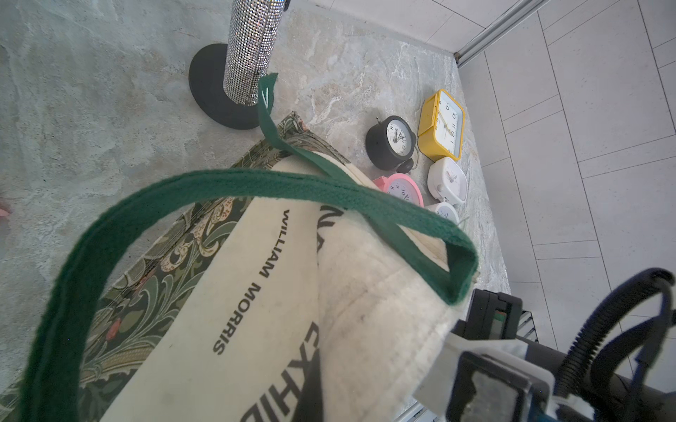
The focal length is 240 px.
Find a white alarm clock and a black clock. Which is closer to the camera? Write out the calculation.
White alarm clock: pixel (447, 180), depth ≈ 51.2 cm
Black clock: pixel (390, 138), depth ≈ 44.1 cm
Compare the depths: 44.1 < 51.2
Closer: black clock
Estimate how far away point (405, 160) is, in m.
0.456
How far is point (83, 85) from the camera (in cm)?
25.6
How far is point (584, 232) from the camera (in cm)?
53.8
